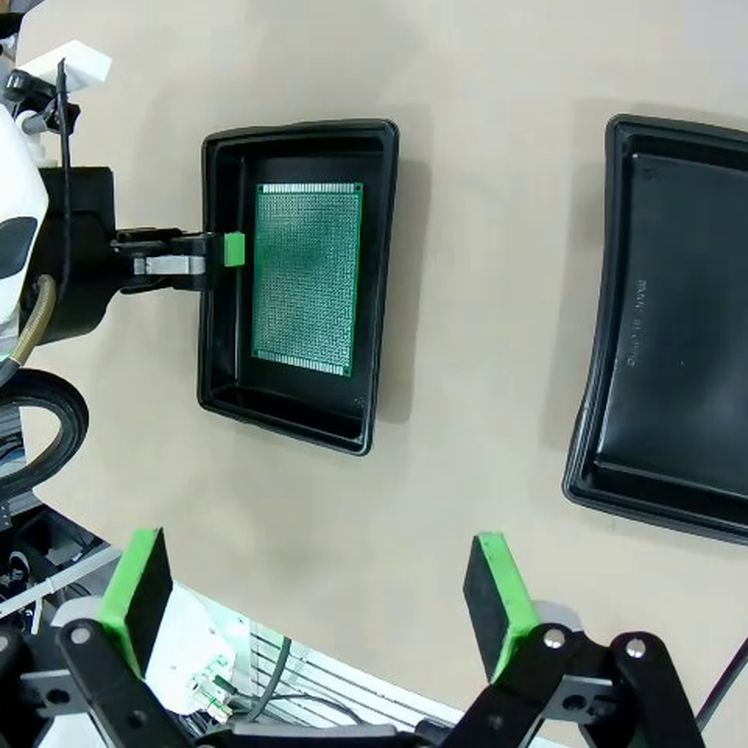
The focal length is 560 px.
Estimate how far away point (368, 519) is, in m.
0.367
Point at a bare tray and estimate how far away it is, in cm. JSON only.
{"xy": [702, 343], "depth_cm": 23.0}
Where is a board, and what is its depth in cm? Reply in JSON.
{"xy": [307, 279], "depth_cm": 35.3}
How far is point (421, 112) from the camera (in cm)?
28.6
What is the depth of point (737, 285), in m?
0.213
